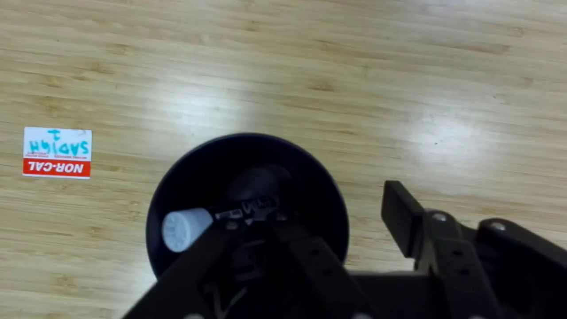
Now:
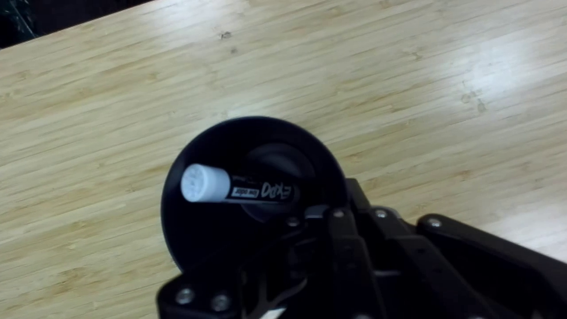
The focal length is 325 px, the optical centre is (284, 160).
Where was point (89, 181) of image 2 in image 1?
out of view
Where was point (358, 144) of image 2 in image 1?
out of view
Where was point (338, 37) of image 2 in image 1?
out of view
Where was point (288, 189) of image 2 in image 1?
moved
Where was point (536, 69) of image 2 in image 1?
out of view
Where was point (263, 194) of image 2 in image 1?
moved
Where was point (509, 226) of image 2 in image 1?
[213, 53]
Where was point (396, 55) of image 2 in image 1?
out of view
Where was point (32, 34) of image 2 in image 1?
out of view
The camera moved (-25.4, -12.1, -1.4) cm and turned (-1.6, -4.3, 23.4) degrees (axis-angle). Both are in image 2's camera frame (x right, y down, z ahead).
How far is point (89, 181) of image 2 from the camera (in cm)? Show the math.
Same point in image 1: out of view, so can't triangulate
Depth by eye ≈ 27.3 cm
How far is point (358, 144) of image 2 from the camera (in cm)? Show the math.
Same point in image 1: out of view, so can't triangulate
Depth by eye ≈ 26.7 cm
